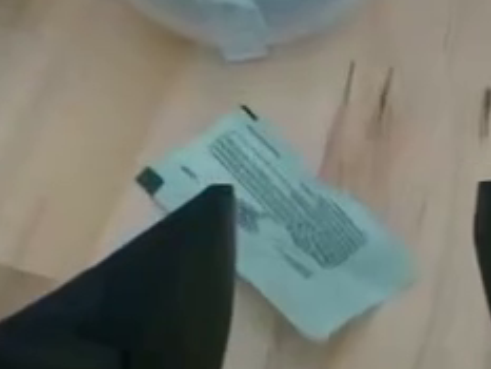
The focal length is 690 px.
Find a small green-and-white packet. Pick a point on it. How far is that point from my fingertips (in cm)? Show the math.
Where the fingertips would meet: at (363, 214), depth ≈ 11.0 cm
Small green-and-white packet: at (285, 222), depth ≈ 15.8 cm
Forward = object depth - fingertip depth = 15.8 - 11.0 = 4.8 cm
Right of the fingertips ≈ -1.3 cm
Down from the fingertips ≈ 1.0 cm
Total distance = √(forward² + right² + down²) = √(4.8² + (-1.3)² + 1.0²) = 5.1 cm
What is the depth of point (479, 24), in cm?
19.3
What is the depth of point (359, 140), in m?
0.17
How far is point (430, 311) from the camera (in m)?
0.15
